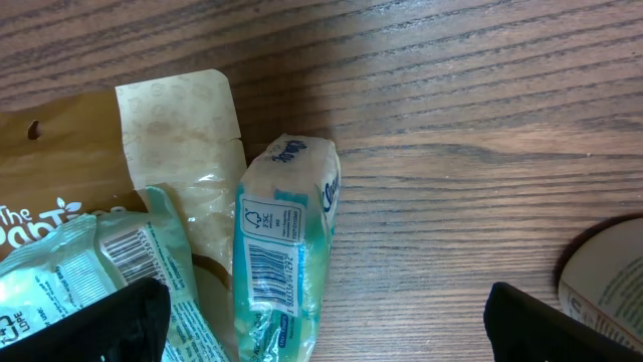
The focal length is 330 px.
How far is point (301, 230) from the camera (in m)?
0.087
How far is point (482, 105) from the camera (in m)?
0.127
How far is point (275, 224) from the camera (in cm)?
8.8
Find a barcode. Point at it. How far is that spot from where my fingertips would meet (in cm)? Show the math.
Where the fingertips would meet: pixel (319, 297), depth ≈ 9.5 cm
Barcode: pixel (128, 249), depth ≈ 12.0 cm
Ahead = object depth − fingertip depth = 12.0 − 9.5 = 2.5 cm
Right of the fingertips ≈ -7.1 cm
Down from the fingertips ≈ -0.9 cm
Total distance = √(ahead² + right² + down²) = √(2.5² + (-7.1)² + (-0.9)²) = 7.6 cm
